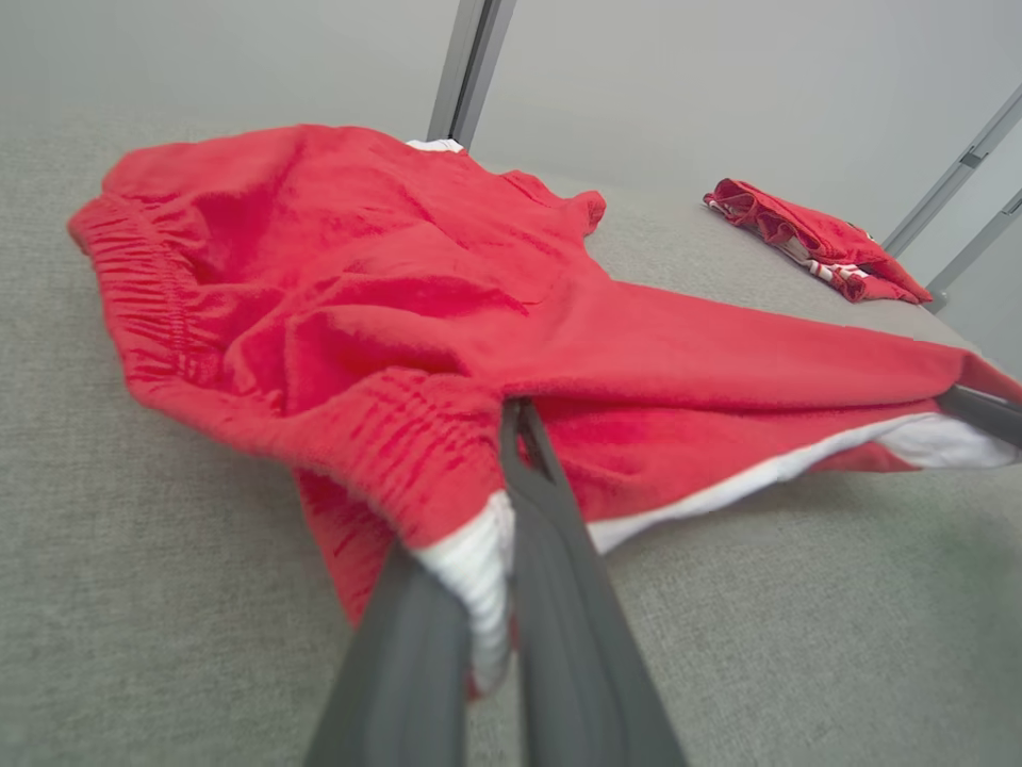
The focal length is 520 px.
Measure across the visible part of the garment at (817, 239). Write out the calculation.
Real span ≈ 21.9 cm
Edges: (725, 179), (914, 303)
Apparent span = sqrt((914 - 725)^2 + (303 - 179)^2) = 226 px
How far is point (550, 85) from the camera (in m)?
0.698
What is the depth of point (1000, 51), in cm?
86.9
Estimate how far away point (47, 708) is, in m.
0.110
